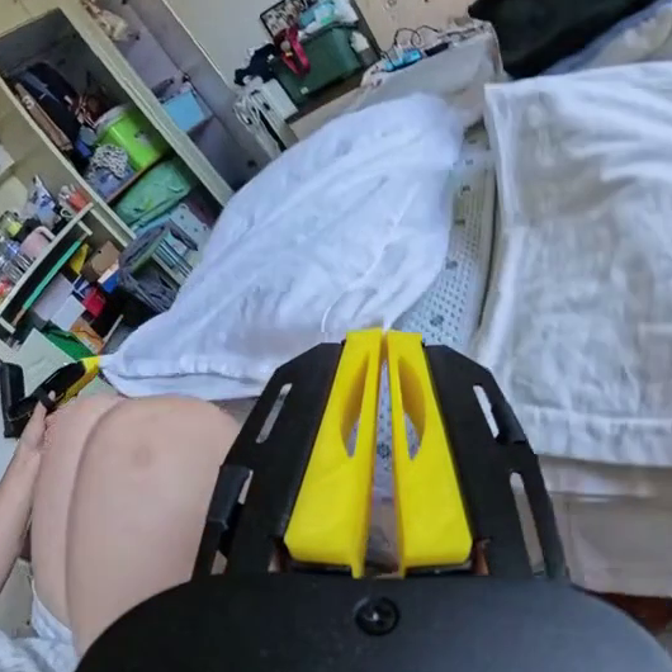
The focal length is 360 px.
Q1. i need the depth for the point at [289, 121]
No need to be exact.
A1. Around 2.9 meters.

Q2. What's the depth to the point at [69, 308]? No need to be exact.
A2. Around 2.9 meters.

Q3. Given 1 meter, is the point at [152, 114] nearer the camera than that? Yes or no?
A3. No.

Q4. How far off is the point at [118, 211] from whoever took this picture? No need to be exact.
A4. Around 3.1 meters.

